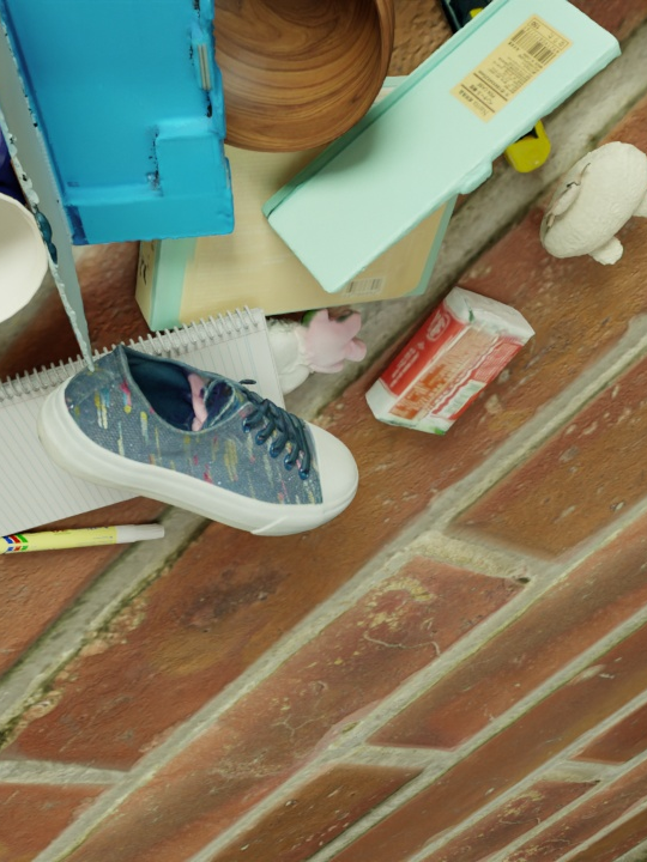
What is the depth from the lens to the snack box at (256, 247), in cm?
65.5
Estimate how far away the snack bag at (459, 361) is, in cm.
82.5
